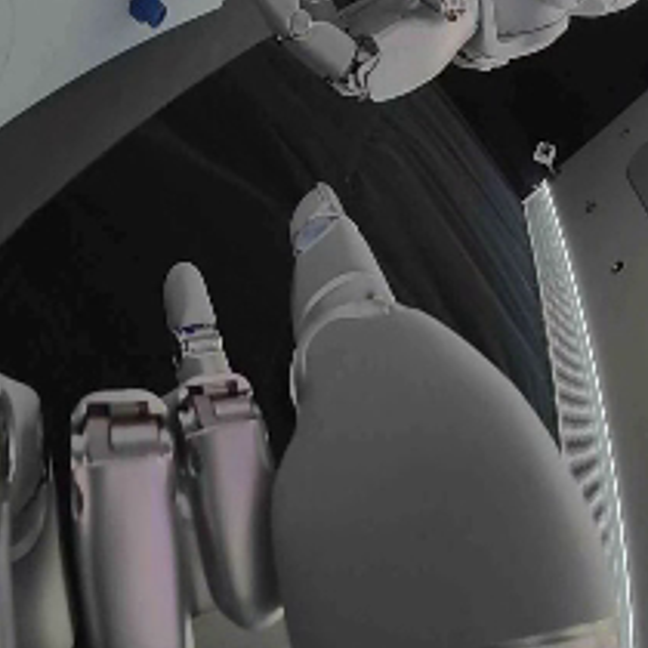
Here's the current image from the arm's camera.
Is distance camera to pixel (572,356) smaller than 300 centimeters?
Yes
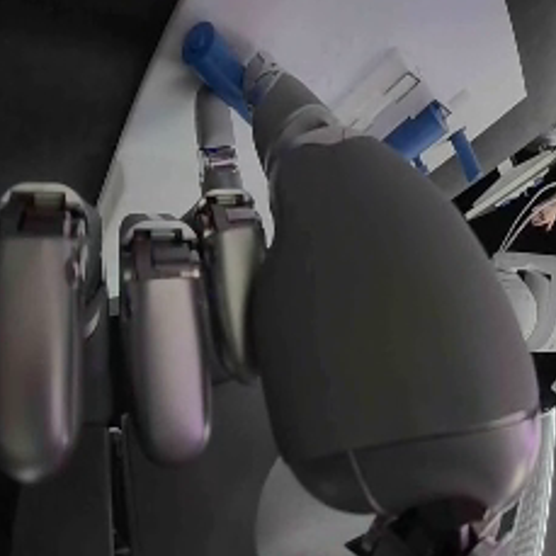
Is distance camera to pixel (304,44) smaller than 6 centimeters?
No
